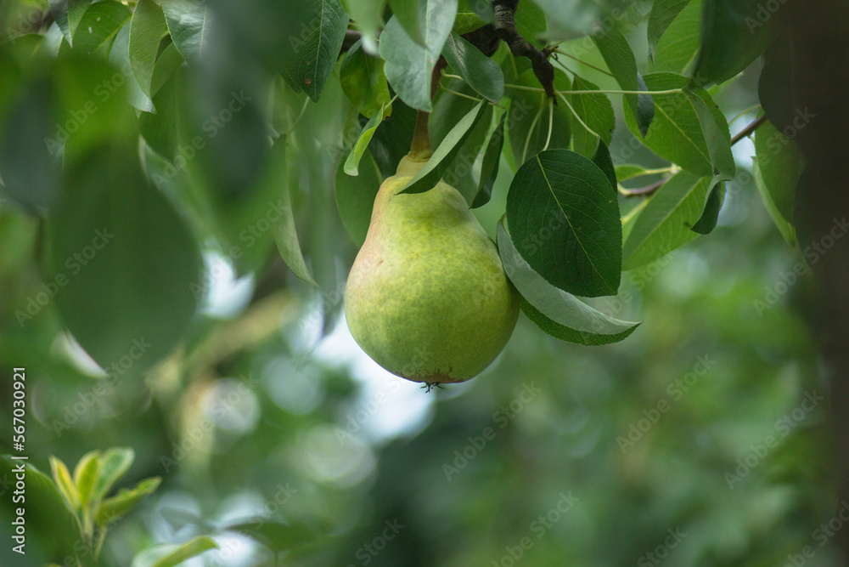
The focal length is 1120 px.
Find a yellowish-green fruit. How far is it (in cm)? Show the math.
Location: (428, 286)
Edge pixels: (401, 161), (450, 381)
Apparent span = sqrt((450 - 401)^2 + (381 - 161)^2) = 225 px
Actual span ≈ 9.2 cm
Depth = focal length * actual span / apparent span = 1120 * 9.2 / 225 = 45.8 cm
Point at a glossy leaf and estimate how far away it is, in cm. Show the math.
Location: (566, 223)
Edge pixels: (537, 155), (598, 294)
Apparent span = sqrt((598 - 537)^2 + (294 - 155)^2) = 152 px
Actual span ≈ 6.1 cm
Depth = focal length * actual span / apparent span = 1120 * 6.1 / 152 = 44.9 cm
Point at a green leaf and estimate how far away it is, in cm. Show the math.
Location: (120, 262)
Edge pixels: (100, 148), (141, 371)
Apparent span = sqrt((141 - 100)^2 + (371 - 148)^2) = 227 px
Actual span ≈ 6.1 cm
Depth = focal length * actual span / apparent span = 1120 * 6.1 / 227 = 30.1 cm
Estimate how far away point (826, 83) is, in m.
0.36
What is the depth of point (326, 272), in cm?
53.8
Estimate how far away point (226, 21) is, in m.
0.33
